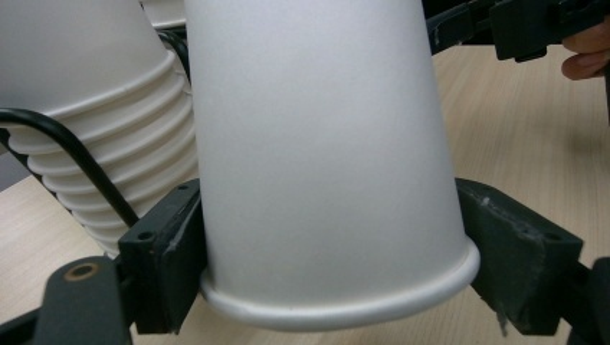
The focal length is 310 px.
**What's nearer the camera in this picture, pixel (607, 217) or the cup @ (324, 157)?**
the cup @ (324, 157)

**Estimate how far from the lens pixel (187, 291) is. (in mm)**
around 74 mm

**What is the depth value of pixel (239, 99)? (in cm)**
around 6.4 cm

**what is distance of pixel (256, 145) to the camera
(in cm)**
around 6.3 cm

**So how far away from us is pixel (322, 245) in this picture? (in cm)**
around 6.1 cm

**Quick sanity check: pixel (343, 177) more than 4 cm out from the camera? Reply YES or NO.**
YES

